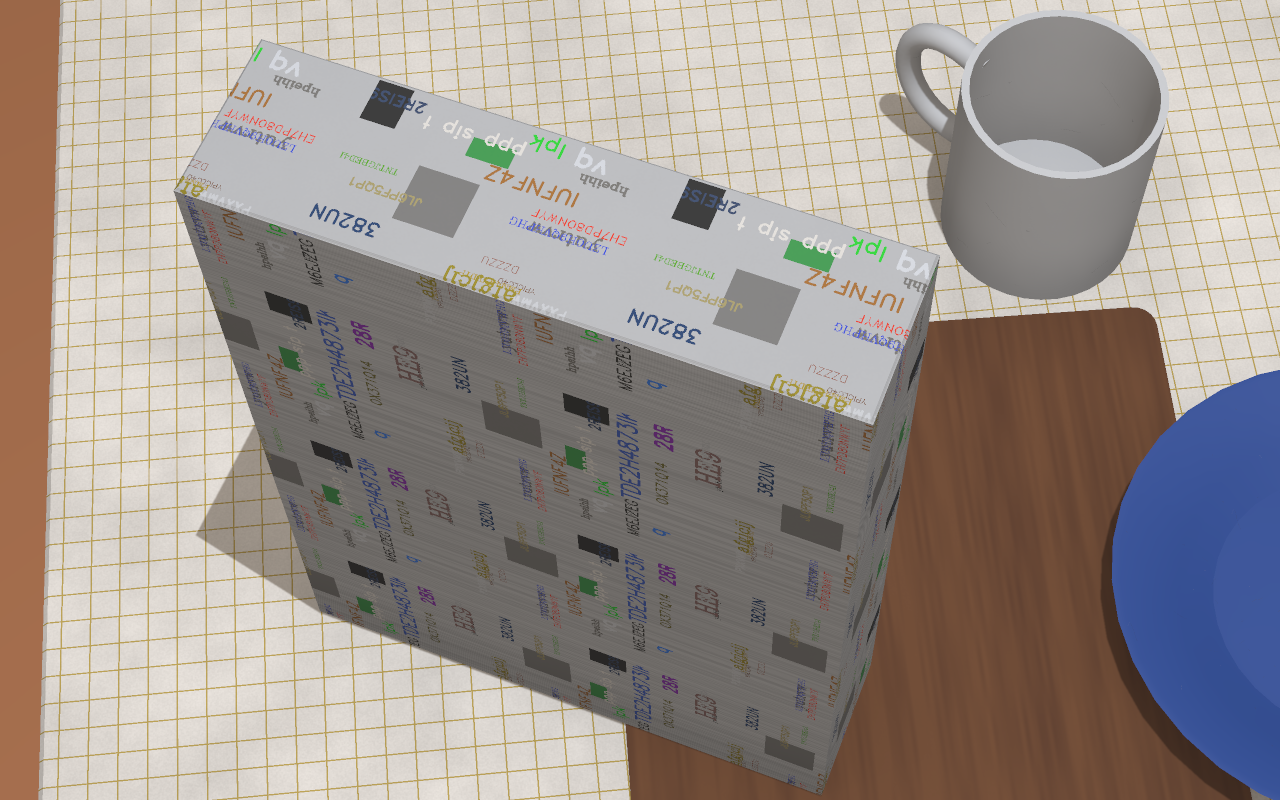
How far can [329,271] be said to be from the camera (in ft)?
2.087

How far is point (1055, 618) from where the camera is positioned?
0.870 metres

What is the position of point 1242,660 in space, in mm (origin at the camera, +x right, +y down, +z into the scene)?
(216, 93, 856)

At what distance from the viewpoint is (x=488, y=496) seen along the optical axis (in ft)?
2.378

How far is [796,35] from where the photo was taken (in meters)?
0.999

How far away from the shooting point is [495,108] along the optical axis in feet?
3.230

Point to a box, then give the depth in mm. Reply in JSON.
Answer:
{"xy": [566, 404], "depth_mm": 650}

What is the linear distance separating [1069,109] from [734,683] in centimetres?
30.0

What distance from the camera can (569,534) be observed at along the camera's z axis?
0.726 m

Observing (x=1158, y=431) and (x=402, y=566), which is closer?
(x=402, y=566)

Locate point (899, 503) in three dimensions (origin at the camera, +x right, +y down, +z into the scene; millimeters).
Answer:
(97, 39, 893)

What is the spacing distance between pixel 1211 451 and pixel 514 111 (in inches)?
12.34

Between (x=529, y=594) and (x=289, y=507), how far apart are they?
87 mm

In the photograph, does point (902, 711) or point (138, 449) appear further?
point (138, 449)

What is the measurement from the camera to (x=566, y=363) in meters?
0.629

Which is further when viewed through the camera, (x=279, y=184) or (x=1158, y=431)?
(x=1158, y=431)

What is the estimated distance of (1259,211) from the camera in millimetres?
953

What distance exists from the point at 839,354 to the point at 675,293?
4.5 centimetres
